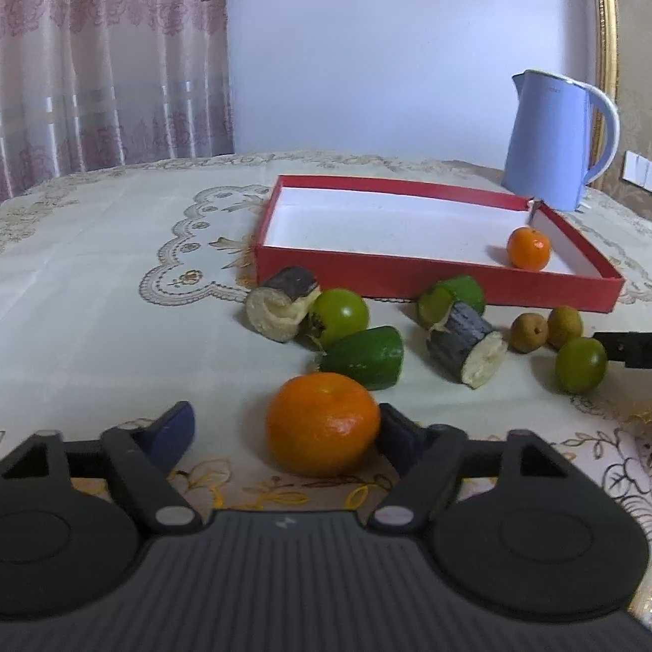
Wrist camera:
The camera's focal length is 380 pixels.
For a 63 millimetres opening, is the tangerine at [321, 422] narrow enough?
yes

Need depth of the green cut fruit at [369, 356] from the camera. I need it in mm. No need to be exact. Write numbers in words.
one hundred sixty-six millimetres

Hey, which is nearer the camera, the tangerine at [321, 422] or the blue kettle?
the tangerine

